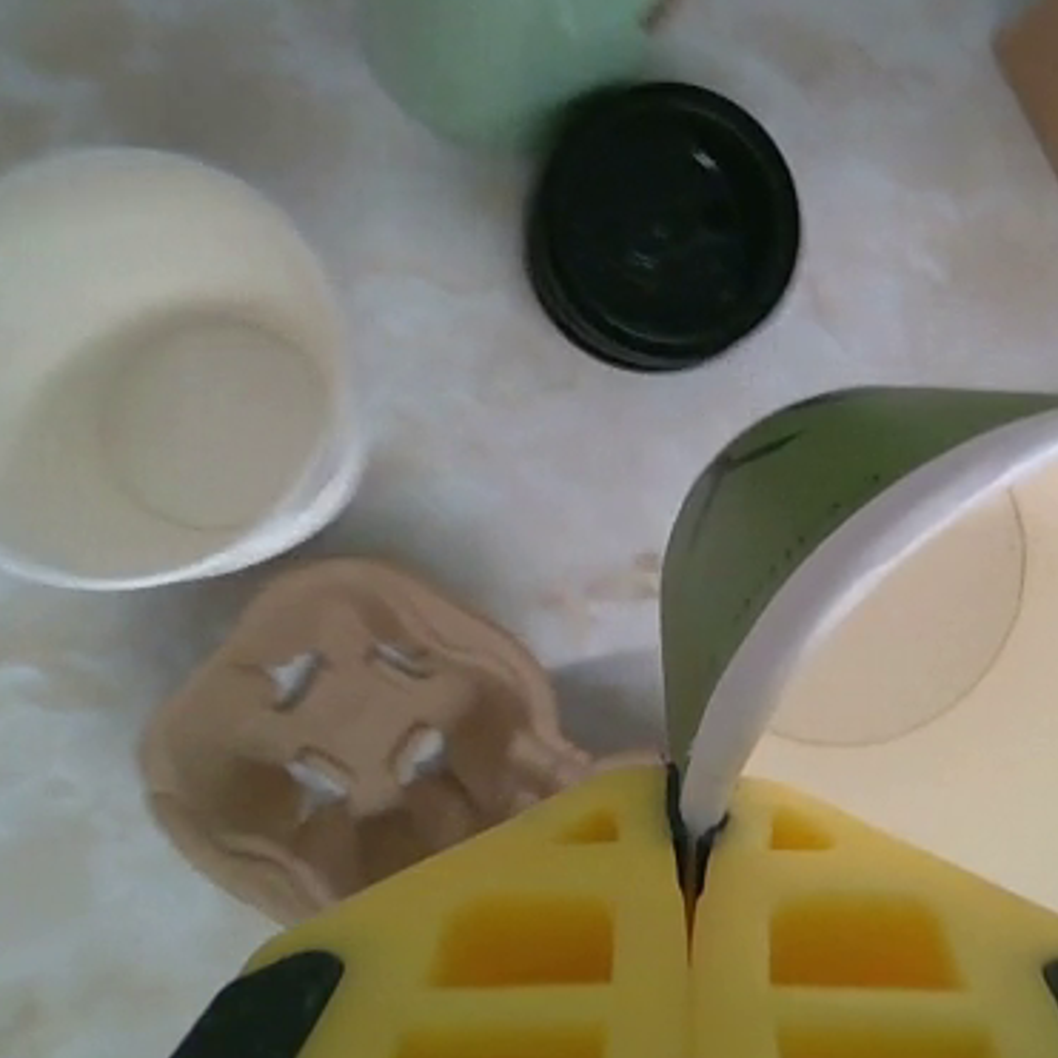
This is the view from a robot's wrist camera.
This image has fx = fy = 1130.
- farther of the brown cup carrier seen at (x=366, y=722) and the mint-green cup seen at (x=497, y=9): The brown cup carrier
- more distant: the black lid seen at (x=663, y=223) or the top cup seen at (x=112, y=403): The black lid
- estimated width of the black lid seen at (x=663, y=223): 9.4 cm
